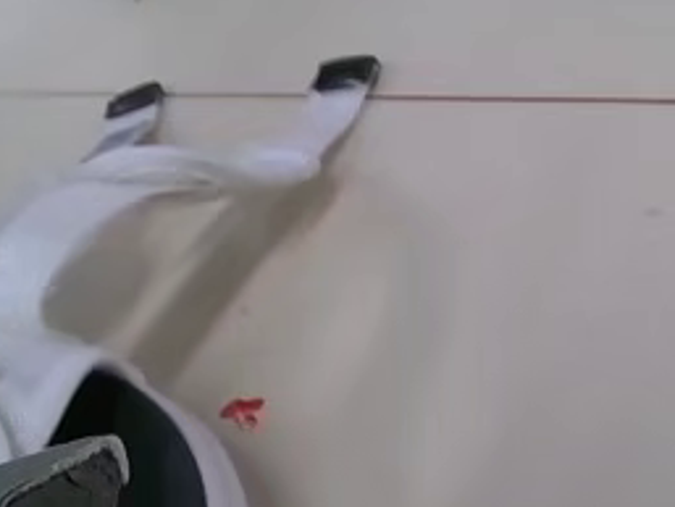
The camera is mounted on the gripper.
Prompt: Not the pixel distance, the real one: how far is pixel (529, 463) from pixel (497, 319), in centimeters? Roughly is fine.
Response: Around 4 cm

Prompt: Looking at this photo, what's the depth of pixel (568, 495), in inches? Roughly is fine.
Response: Around 7 in

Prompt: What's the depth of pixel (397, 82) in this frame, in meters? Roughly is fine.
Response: Around 0.33 m

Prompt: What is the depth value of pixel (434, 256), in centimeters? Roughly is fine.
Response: Around 26 cm

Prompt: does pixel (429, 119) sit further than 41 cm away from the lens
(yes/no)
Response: No

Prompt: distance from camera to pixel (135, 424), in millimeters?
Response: Around 208 mm

